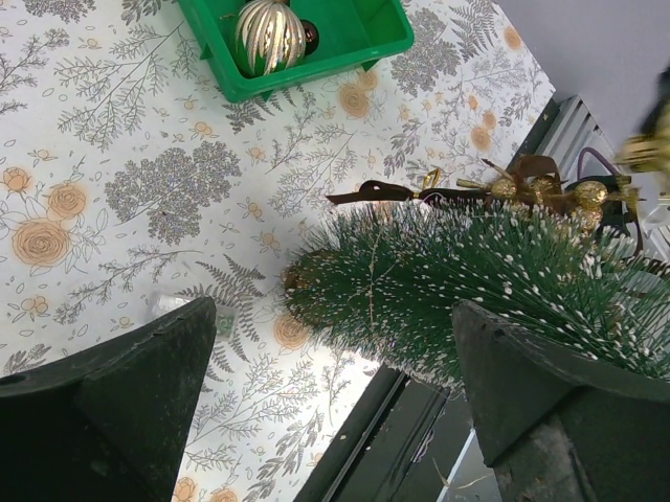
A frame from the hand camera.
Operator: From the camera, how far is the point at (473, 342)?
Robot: 13 centimeters
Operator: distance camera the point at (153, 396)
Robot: 10 centimeters
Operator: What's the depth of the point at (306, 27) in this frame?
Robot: 44 centimeters
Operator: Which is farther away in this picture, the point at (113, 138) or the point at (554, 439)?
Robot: the point at (113, 138)
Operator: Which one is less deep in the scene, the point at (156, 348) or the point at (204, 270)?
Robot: the point at (156, 348)
